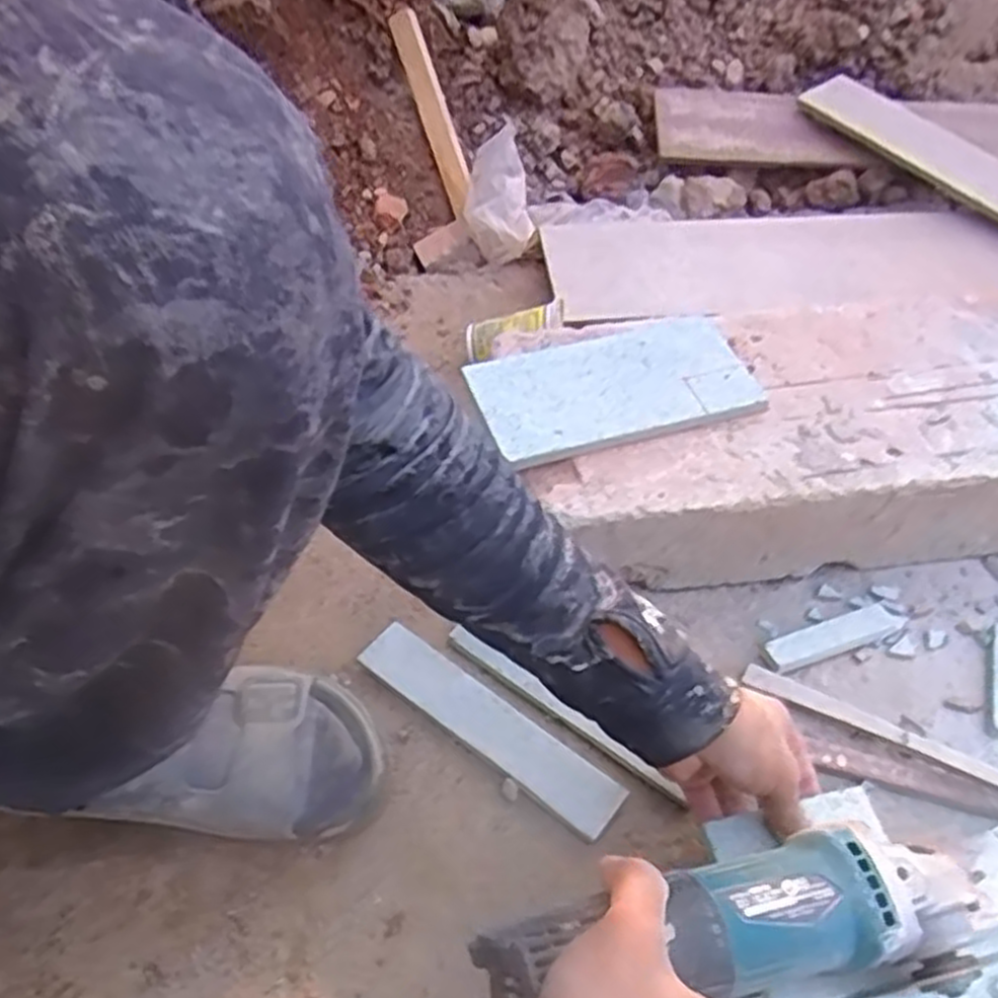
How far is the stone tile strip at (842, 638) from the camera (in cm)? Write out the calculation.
Endpoints: (768, 662), (900, 615)
Real size ~ 10.2 cm
Apparent size = sqrt((900 - 768)**2 + (662 - 615)**2) = 140 px
Focal length ~ 800 px
Distance = focal length * real size / apparent size = 800 * 10.2 / 140 = 58.3 cm
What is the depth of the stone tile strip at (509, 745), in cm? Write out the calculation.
Endpoints: (369, 643), (612, 821)
Real size ~ 20.0 cm
Apparent size = sqrt((612 - 369)**2 + (821 - 643)**2) = 301 px
Distance = focal length * real size / apparent size = 800 * 20.0 / 301 = 53.2 cm
